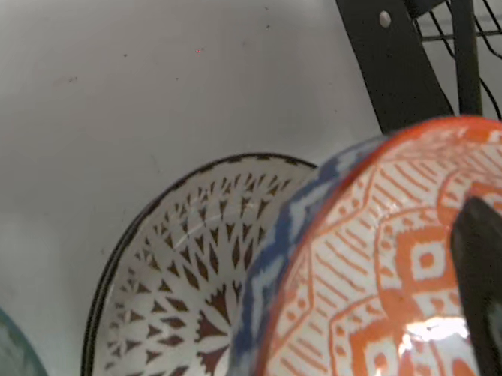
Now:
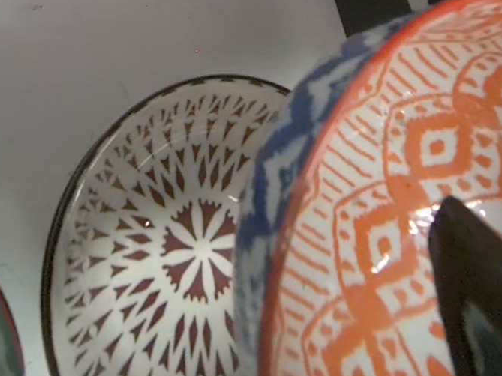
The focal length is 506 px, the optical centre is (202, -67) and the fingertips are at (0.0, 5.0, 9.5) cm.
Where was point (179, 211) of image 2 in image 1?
[213, 294]
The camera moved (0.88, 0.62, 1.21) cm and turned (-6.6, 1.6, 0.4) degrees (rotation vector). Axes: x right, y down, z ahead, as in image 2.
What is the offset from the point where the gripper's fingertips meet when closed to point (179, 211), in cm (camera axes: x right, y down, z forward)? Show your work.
In image 1: (213, 294)
Lens distortion: small
Without the rotation = (213, 294) rotated by (6.6, -1.6, -0.4) degrees = (201, 212)
Shift in x = 201 − 179 = 22 px
Pixels from centre = 201 − 202 = -1 px
Depth = (focal length × move right − pixels from centre × move ahead) ÷ shift = (506 × 0.88 − (-1) × 1.21) ÷ 22 = (445.28 − (-1.21)) ÷ 22 = 446.49 ÷ 22 = 20.3 cm
Right of the camera ≈ -0.9 cm
Down from the camera ≈ 10.5 cm
Offset = (right, down, depth) − fingertips = (-0.9, 10.5, 20.3) − (0.0, 5.0, 9.5) = (-0.9, 5.5, 10.8) cm
Between the fingers? no
